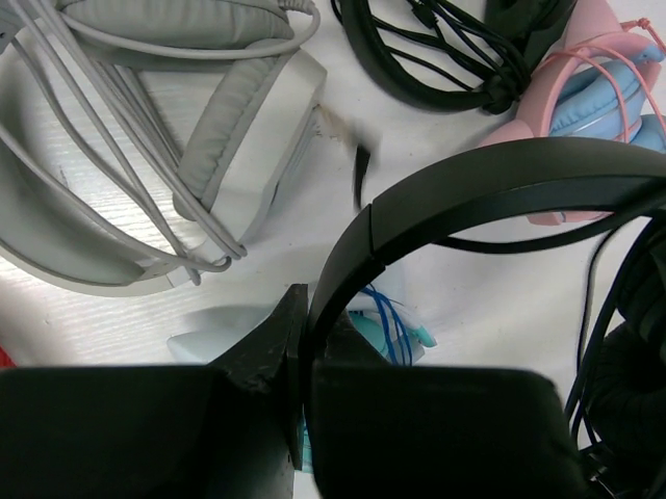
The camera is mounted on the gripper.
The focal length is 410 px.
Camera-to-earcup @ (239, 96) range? ~0.190m
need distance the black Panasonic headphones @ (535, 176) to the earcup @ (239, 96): ~0.151m
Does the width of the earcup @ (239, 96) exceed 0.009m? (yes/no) Yes
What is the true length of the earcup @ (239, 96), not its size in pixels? ~0.072m
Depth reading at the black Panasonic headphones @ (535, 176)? ~0.077m
